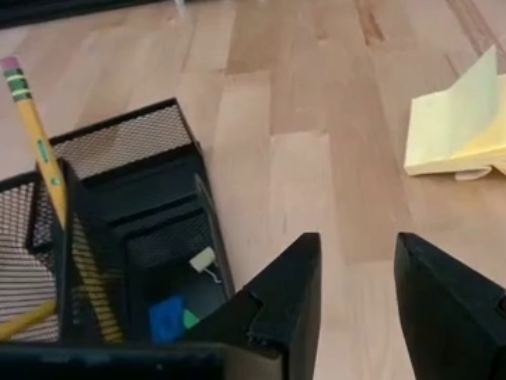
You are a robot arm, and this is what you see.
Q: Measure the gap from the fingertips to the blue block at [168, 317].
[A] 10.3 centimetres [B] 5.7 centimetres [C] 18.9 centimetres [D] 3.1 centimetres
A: [C] 18.9 centimetres
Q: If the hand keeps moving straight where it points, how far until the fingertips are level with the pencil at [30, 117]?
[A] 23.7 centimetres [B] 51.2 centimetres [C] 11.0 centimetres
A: [C] 11.0 centimetres
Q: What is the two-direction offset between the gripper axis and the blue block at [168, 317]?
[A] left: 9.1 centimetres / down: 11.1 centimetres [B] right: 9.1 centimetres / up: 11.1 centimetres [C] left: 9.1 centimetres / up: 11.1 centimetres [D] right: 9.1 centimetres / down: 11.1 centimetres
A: [A] left: 9.1 centimetres / down: 11.1 centimetres
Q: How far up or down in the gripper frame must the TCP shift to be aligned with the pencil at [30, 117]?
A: up: 1.0 centimetres
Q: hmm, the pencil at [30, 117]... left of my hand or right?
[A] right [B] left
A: [B] left
